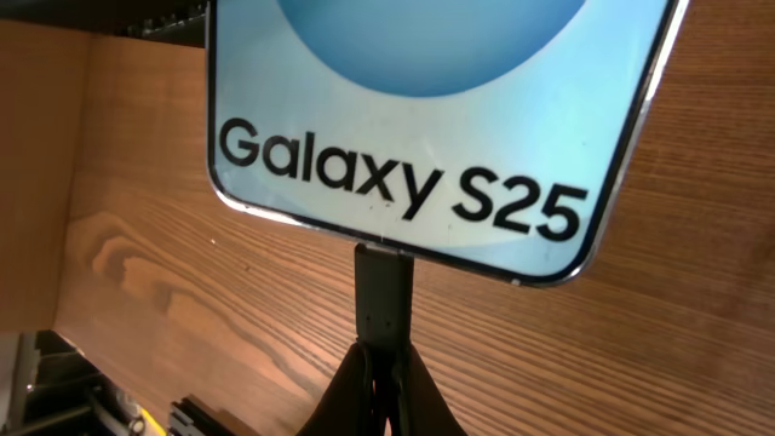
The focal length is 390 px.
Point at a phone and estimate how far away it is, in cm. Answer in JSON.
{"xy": [426, 121], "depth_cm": 6.0}
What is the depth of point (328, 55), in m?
0.062
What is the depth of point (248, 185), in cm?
7.2
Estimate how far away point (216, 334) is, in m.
0.457
